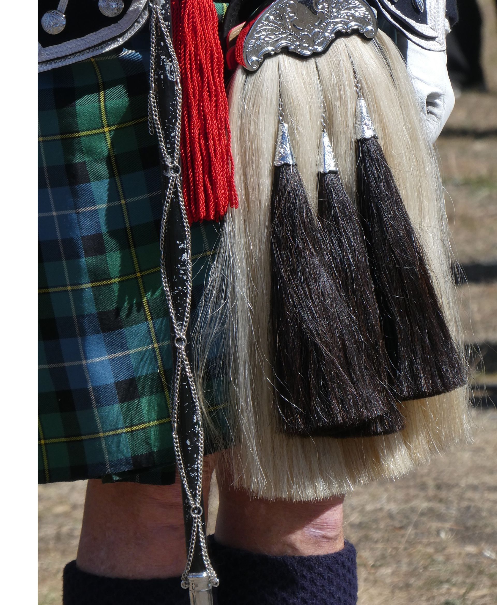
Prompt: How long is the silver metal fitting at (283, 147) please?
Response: 4.0 centimeters

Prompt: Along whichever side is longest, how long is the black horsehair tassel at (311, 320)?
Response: 29.8 centimeters

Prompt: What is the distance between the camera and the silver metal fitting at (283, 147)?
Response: 103.7 centimeters

